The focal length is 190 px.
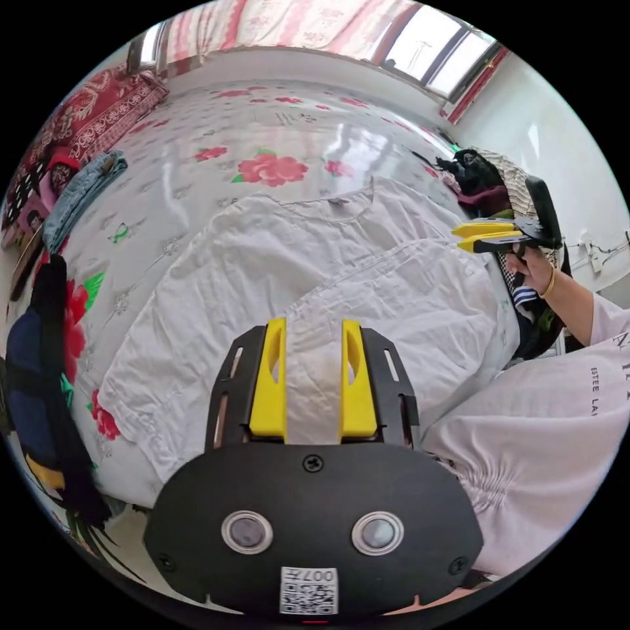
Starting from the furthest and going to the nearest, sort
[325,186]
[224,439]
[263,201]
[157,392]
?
[325,186]
[263,201]
[157,392]
[224,439]

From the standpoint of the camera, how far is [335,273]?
0.999 feet

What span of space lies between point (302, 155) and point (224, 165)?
0.219 m

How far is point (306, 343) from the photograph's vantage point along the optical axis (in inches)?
10.09

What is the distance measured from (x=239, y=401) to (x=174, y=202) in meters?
0.463

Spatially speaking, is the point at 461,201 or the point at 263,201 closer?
the point at 263,201

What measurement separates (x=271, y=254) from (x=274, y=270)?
0.027m

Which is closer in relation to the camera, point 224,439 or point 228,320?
point 224,439

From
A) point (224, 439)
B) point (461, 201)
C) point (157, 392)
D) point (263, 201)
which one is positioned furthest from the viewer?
point (461, 201)

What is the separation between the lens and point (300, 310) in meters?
0.273

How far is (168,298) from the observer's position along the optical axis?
238 millimetres

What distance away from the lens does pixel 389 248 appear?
34.2cm

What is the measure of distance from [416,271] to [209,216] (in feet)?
1.381

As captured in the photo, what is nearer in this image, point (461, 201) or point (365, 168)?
point (365, 168)

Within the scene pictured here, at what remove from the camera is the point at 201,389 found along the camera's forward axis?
224 millimetres

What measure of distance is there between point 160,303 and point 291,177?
15.38 inches

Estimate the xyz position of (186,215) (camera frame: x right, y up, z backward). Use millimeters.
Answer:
(-264, 213, -285)

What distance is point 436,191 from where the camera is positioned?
1.749ft

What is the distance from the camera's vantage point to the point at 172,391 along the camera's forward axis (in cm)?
21.2

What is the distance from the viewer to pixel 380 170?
46.5cm

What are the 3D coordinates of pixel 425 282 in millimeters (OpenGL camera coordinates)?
(212, 74, -319)

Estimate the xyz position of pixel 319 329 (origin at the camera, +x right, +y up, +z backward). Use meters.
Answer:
(0.004, -0.013, -0.265)

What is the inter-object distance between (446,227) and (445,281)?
0.839ft
